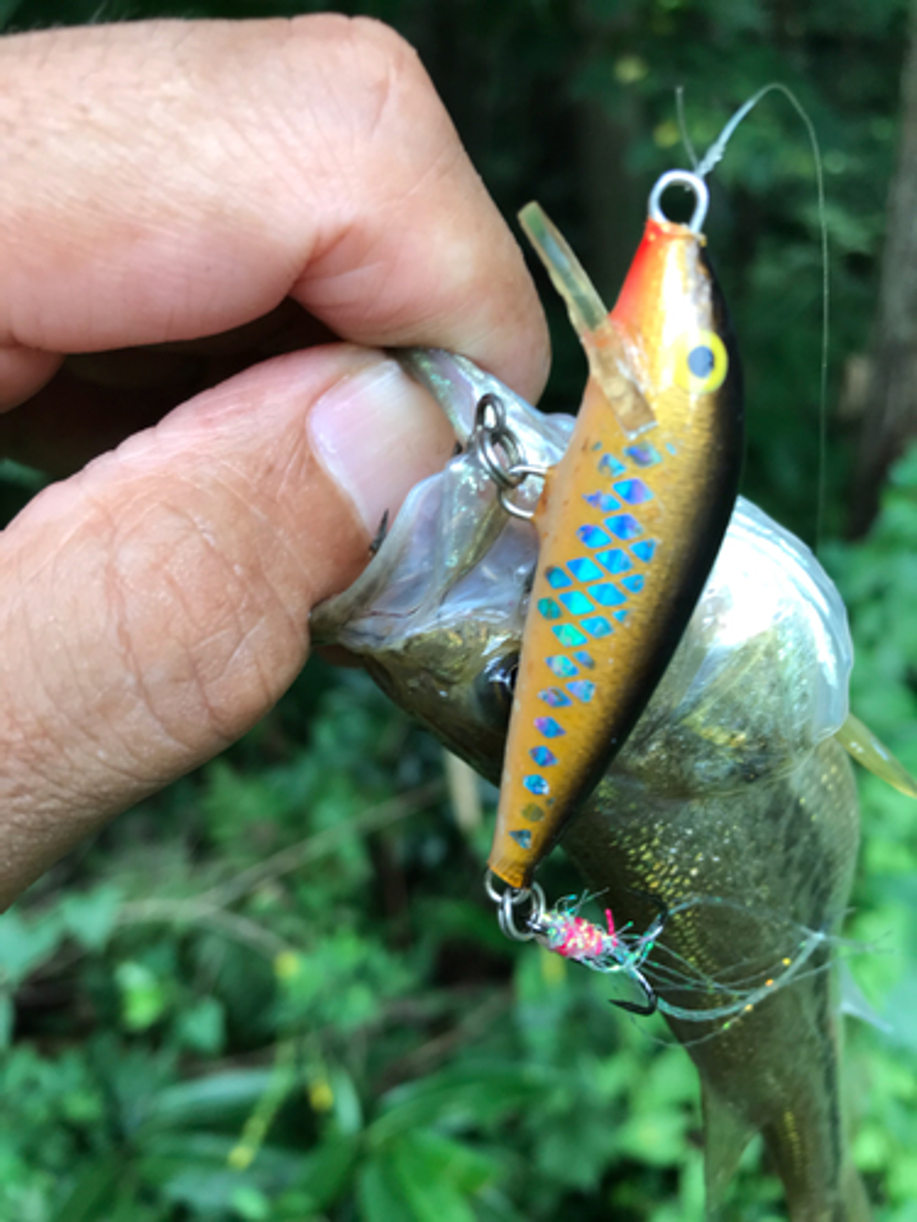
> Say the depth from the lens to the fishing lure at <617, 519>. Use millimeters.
~92 millimeters
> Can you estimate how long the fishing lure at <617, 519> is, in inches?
~2.2 inches
